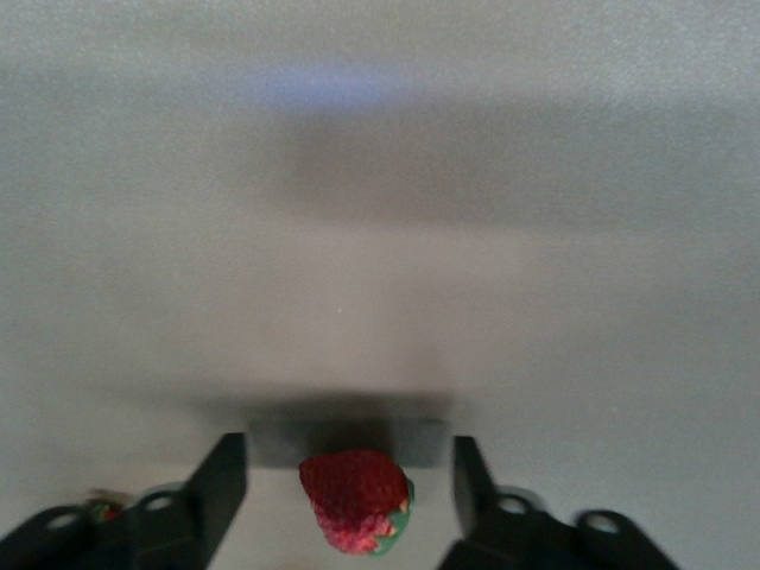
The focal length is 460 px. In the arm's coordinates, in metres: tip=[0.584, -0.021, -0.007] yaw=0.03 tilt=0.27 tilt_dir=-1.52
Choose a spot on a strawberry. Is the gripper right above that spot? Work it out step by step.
Strawberry: pixel (360, 493)
Going straight down, the gripper lands at: (352, 454)
Gap right in the picture ≈ 0.003 m
Gap up in the picture ≈ 0.004 m
Picture right, in the arm's axes = (cos(yaw), sin(yaw)) = (cos(0.03), sin(0.03)) = (1.000, 0.030)
Picture up, in the arm's axes = (-sin(yaw), cos(yaw)) = (-0.030, 1.000)
Move = gap right × picture right + gap up × picture up = 0.003 × (1.000, 0.030) + 0.004 × (-0.030, 1.000) = (0.003, 0.004) m
Target = tip + move = (0.584, -0.021) + (0.003, 0.004) = (0.587, -0.017) m
Length of the move = √(0.003² + 0.004²) = 0.005 m
Lined up (within 0.02 m)? 0.005 < 0.02, so yes
